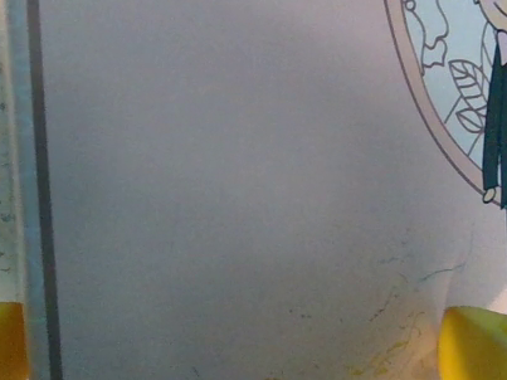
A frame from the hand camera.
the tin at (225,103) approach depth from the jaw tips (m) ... 0.013
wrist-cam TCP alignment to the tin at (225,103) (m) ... left by 0.001 / up by 0.041
